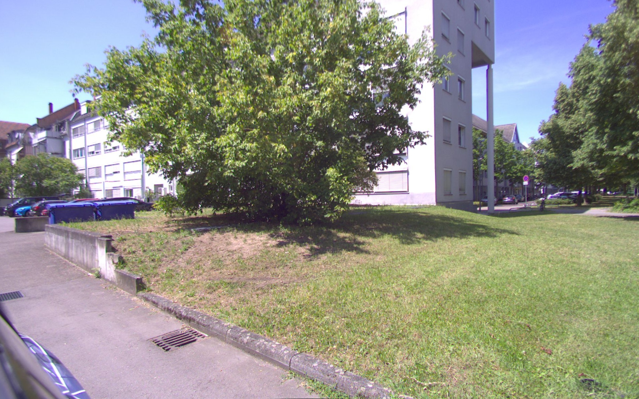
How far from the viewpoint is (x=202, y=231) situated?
7.29 m

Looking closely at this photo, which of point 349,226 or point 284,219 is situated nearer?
point 349,226

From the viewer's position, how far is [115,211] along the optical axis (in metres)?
11.8

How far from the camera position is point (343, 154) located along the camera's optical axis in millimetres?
9096

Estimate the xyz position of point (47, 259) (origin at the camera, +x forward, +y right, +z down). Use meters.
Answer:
(8.30, -6.68, 1.48)

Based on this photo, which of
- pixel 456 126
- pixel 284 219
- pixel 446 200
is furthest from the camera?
pixel 456 126

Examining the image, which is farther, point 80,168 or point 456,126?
point 80,168

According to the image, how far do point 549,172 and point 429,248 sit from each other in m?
31.5

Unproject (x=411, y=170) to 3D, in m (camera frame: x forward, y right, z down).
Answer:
(19.58, 5.70, -1.63)

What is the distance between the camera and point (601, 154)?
665 inches

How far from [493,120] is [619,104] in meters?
13.7

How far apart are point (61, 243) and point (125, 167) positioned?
3588cm

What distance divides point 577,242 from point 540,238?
788 millimetres

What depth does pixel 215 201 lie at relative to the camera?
359 inches

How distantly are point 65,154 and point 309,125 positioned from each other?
57.8 metres

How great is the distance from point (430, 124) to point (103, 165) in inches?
1673

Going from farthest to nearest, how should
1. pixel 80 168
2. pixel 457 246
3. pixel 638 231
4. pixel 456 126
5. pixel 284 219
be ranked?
pixel 80 168
pixel 456 126
pixel 638 231
pixel 284 219
pixel 457 246

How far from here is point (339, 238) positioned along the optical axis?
690cm

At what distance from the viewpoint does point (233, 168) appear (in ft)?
24.3

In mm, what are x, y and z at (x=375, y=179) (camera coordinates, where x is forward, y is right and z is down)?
(17647, 3223, -971)

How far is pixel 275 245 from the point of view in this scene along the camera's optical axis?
6465 millimetres

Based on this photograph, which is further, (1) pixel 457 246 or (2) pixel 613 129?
(2) pixel 613 129

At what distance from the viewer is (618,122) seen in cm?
1613
